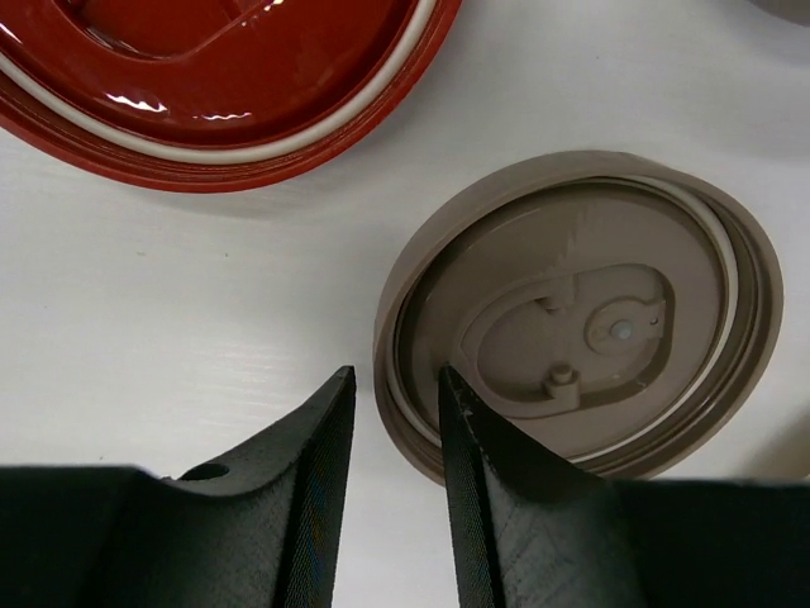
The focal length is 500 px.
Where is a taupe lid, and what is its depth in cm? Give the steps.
Location: (600, 291)
Opposite edges: (377, 319), (780, 309)
Apparent span = √((780 - 377)² + (319 - 309)²) = 403 px
Real span ≈ 11.7 cm
Depth = focal length · real span / apparent span = 500 · 11.7 / 403 = 14.5 cm
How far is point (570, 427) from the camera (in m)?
0.167
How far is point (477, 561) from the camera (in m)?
0.069
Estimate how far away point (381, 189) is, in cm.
12.9
